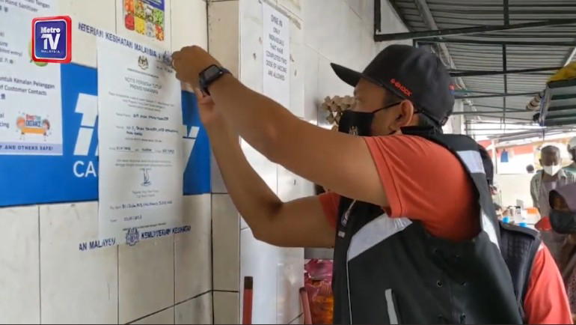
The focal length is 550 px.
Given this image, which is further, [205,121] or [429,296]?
[205,121]

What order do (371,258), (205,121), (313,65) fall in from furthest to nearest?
1. (313,65)
2. (205,121)
3. (371,258)

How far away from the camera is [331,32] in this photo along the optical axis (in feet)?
8.86

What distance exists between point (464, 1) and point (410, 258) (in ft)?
9.38

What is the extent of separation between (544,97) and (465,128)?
6.62 meters

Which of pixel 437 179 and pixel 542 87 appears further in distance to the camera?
pixel 542 87

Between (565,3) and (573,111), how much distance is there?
0.65 metres

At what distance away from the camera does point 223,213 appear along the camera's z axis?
143cm

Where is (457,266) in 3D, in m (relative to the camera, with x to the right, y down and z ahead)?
(0.32, 0.20, 1.05)

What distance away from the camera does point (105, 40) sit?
1.08 metres

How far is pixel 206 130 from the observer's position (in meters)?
1.38

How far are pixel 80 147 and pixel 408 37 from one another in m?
2.74

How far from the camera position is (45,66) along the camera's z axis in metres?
0.93

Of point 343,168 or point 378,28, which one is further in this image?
point 378,28

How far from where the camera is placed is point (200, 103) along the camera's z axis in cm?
136

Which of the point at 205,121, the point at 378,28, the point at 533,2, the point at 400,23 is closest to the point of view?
the point at 205,121

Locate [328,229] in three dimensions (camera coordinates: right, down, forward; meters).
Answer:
(0.11, 0.18, 1.46)

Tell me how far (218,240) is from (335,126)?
1.12 m

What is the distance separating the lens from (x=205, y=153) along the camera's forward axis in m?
1.42

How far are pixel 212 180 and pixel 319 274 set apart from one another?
0.90 metres

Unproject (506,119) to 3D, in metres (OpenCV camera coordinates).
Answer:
(2.79, -0.55, 7.01)

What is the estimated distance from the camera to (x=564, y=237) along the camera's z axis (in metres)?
2.32

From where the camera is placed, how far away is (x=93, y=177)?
1049 millimetres
